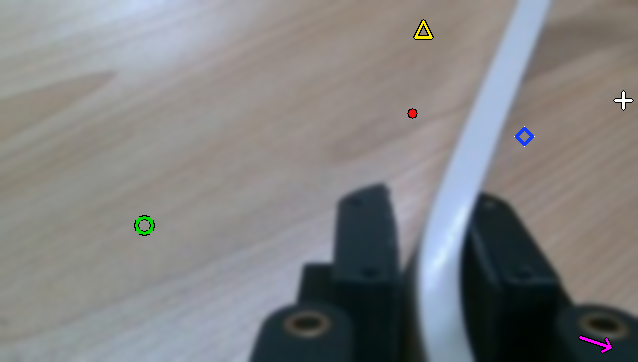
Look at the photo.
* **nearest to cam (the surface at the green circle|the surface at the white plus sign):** the surface at the green circle
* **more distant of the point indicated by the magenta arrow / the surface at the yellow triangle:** the surface at the yellow triangle
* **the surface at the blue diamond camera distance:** 161 mm
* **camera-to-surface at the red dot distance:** 162 mm
